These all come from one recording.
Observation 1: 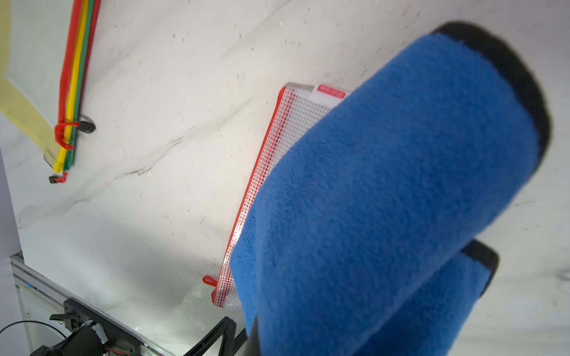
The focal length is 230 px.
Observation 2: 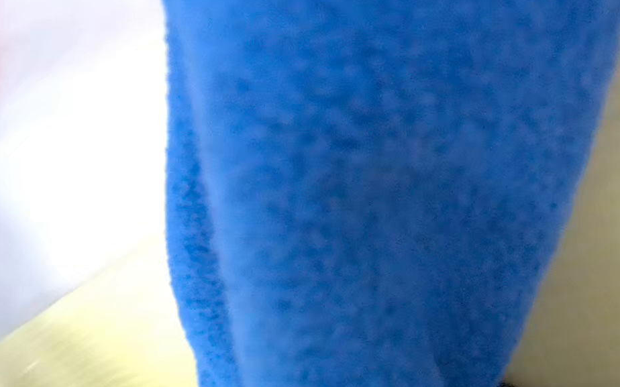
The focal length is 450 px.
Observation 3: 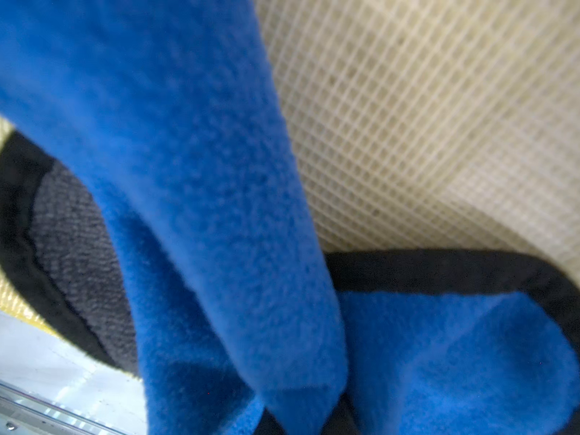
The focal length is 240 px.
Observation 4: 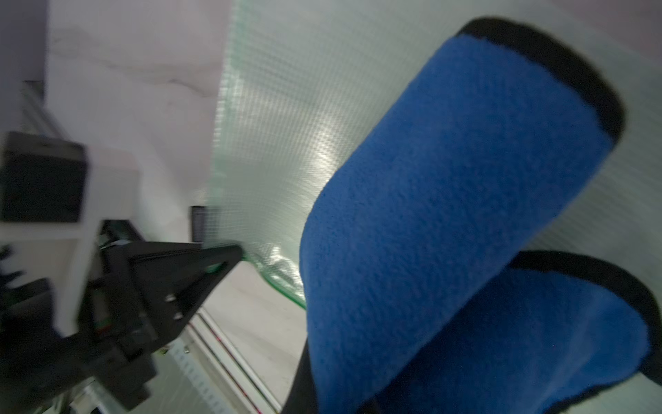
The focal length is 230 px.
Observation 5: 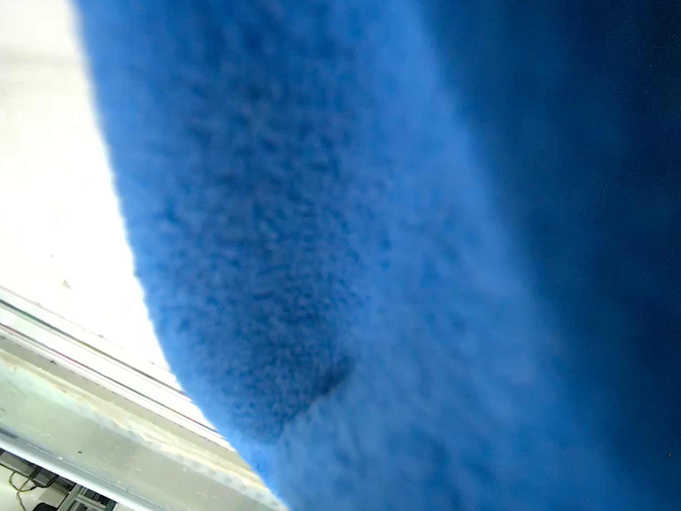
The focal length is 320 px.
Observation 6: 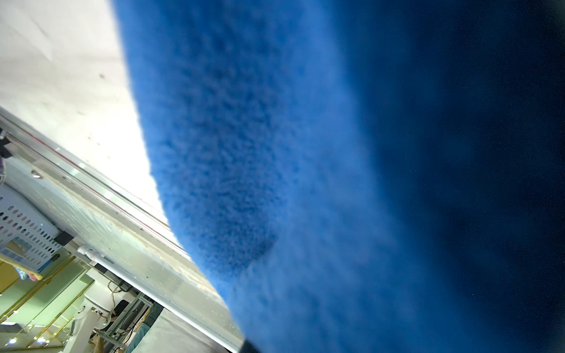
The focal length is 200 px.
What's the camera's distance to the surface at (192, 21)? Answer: 6 cm
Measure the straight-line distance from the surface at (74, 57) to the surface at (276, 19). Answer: 6 cm
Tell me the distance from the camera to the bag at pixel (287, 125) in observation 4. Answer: 17 cm
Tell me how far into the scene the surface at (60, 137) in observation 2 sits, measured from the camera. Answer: 16 cm
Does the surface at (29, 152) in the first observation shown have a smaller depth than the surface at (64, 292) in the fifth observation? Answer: no
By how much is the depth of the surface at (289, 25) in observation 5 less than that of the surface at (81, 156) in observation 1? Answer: 28 cm
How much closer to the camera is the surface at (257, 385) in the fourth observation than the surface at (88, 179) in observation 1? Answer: 8 cm
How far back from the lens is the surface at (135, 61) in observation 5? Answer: 7 cm
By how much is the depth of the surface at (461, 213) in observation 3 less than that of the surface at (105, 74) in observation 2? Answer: 8 cm
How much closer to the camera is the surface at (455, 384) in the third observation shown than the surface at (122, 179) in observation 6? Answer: 3 cm
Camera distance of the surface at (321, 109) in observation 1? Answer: 21 cm
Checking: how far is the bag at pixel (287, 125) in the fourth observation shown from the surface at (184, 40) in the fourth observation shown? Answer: 13 cm
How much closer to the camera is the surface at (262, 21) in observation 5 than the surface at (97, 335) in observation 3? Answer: 2 cm
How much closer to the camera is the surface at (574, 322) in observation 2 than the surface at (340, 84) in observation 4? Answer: 7 cm
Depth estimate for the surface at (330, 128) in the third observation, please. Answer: 6 cm
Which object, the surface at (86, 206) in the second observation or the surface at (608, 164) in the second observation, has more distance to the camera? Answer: the surface at (86, 206) in the second observation
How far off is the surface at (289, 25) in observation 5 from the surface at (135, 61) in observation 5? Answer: 3 cm
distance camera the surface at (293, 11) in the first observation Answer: 21 cm
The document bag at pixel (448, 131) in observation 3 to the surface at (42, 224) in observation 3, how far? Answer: 12 cm
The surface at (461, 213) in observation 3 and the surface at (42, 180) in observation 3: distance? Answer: 12 cm
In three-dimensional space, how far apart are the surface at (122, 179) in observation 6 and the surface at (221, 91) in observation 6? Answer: 8 cm
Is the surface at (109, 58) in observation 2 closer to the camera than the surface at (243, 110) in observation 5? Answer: no
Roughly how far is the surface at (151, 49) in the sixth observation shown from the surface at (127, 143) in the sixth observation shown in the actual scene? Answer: 4 cm
